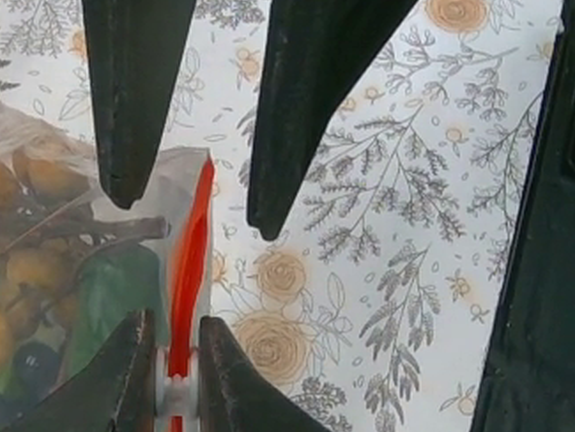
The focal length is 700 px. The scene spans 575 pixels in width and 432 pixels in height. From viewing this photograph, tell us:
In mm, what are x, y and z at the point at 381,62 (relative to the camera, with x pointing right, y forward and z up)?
(57, 451, 95)

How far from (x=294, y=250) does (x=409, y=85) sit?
13.3cm

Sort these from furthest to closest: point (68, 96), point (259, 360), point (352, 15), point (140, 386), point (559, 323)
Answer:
point (68, 96) → point (559, 323) → point (259, 360) → point (352, 15) → point (140, 386)

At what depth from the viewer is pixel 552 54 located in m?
0.467

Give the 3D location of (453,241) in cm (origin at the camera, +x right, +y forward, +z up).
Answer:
(9.1, 40.2, -1.5)

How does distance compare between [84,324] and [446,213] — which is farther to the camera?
[446,213]

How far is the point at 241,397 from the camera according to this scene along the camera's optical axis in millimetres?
94

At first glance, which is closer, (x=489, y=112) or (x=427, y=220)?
(x=427, y=220)

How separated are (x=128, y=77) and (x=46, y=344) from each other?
146 millimetres

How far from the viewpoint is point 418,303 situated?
0.384 m

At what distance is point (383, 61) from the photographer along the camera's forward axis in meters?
0.452

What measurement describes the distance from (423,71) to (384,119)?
4.5cm

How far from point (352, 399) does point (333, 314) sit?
0.046 meters

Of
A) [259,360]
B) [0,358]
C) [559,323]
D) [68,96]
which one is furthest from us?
[68,96]

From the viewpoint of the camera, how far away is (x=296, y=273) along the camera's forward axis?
38.4 centimetres

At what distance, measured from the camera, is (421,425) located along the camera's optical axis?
0.356 meters

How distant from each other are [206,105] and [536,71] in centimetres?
20.7

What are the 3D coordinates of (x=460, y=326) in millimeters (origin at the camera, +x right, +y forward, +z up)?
(90, 382, -59)

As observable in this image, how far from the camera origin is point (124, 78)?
120mm

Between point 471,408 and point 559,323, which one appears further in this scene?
point 559,323

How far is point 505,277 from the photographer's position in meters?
0.397

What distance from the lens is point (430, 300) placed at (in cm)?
38.6

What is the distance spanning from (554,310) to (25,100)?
0.327 metres
